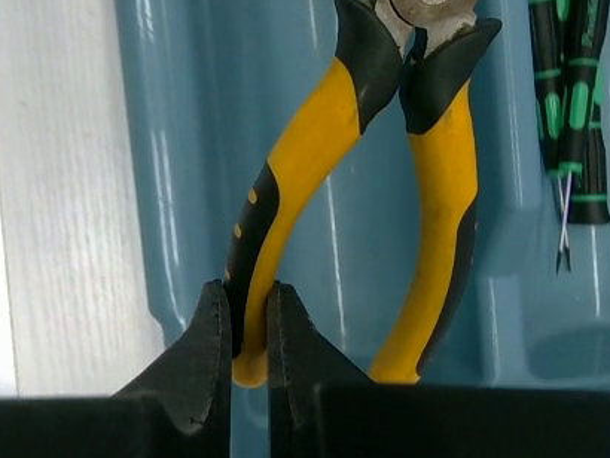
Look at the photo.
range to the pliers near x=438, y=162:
12.7 centimeters
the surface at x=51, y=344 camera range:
27.7 centimeters
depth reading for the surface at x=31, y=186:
26.8 centimeters
